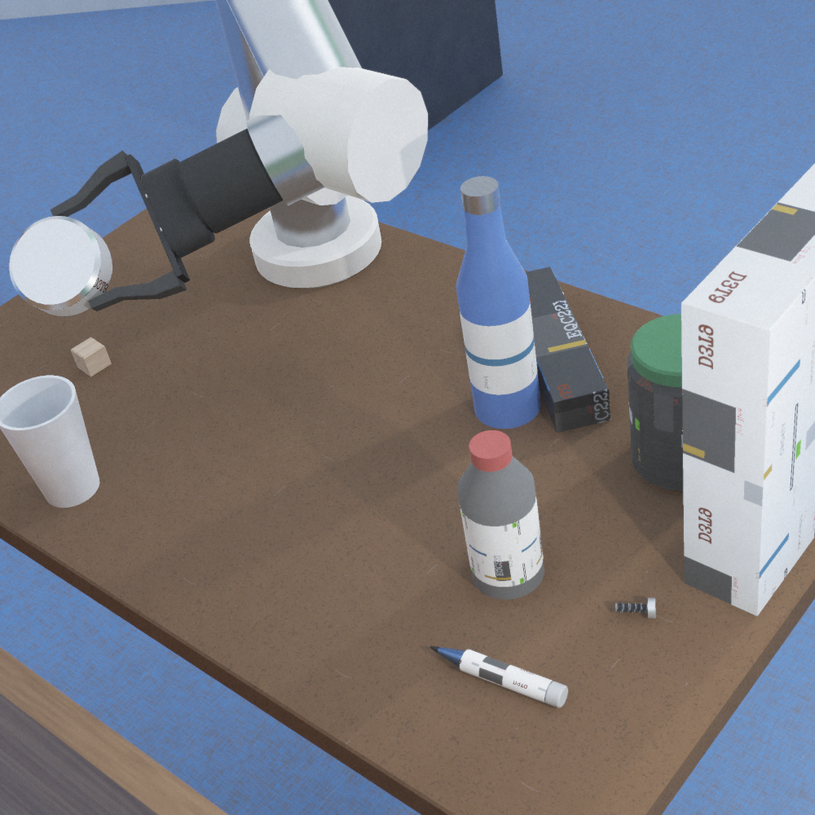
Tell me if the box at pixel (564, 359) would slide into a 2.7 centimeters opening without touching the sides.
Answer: no
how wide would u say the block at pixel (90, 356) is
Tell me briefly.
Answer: I'd put it at 3.4 centimeters.
